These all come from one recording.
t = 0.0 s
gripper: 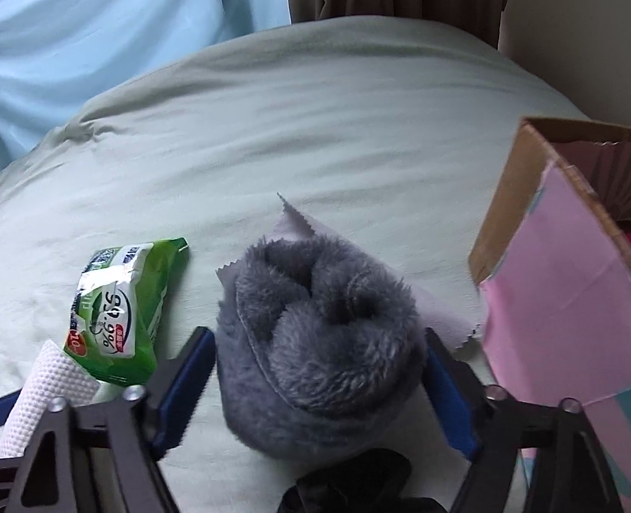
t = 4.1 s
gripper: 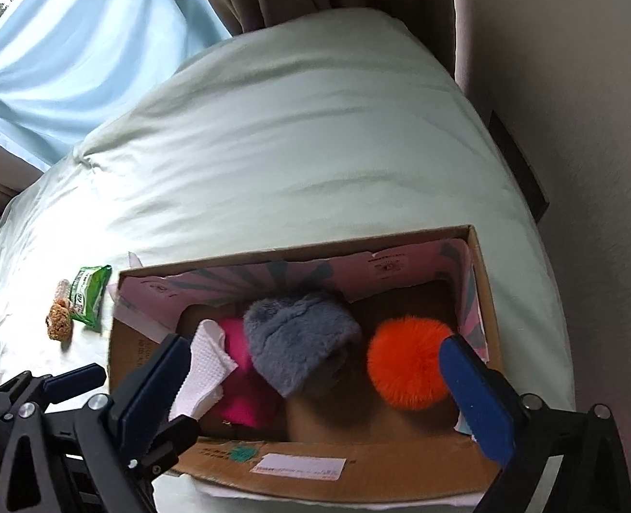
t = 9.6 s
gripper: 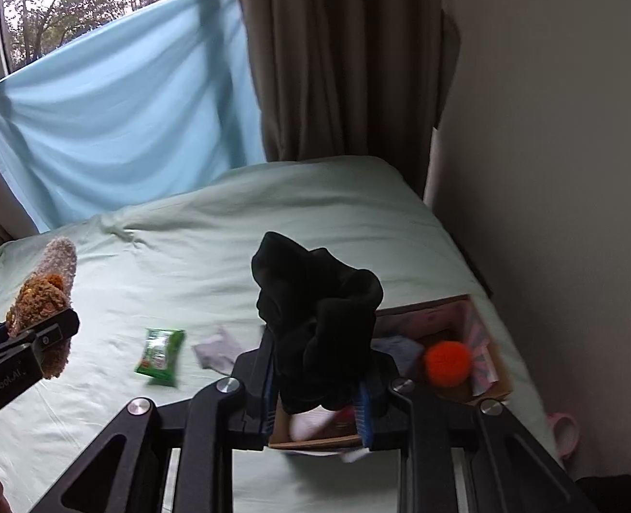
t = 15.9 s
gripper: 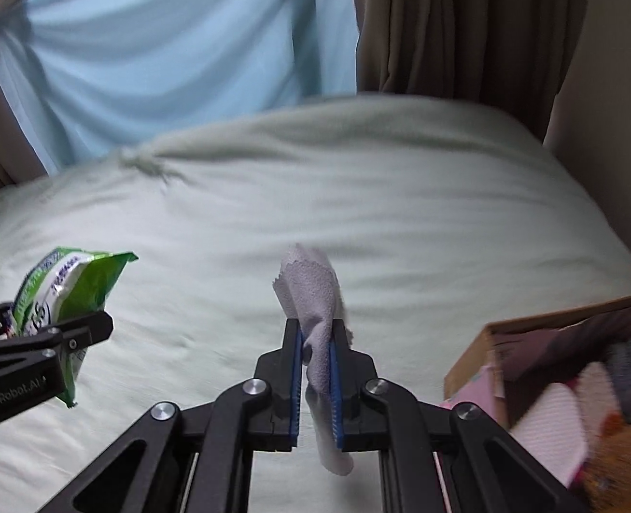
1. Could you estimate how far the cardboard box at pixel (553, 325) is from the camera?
5.7 in or so.
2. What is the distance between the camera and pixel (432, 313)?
The depth is 10.2 in.
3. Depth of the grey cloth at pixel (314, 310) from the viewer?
Approximately 4.9 in.
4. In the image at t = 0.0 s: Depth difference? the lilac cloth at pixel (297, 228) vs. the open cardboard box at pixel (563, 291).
Looks like 4.2 in.
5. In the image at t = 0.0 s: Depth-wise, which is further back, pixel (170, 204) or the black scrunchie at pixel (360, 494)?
That's pixel (170, 204).
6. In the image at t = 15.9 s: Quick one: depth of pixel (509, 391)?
Around 7.4 in.
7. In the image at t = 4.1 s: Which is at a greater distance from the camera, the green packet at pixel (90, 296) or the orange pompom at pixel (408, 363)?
The green packet is deeper.
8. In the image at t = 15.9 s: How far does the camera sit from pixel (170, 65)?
It's 24.9 in away.
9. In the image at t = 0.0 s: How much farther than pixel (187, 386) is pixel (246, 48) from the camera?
11.1 in more distance.
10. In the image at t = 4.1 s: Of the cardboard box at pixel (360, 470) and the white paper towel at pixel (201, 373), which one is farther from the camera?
The white paper towel, by depth.
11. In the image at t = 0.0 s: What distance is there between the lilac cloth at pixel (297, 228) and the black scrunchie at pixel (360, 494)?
5.9 in or so.
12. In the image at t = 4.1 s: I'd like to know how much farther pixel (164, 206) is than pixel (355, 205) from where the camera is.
by 3.7 in
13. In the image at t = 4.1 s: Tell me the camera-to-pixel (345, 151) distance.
13.4 in or so.
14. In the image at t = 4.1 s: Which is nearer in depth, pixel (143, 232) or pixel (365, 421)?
Pixel (365, 421).
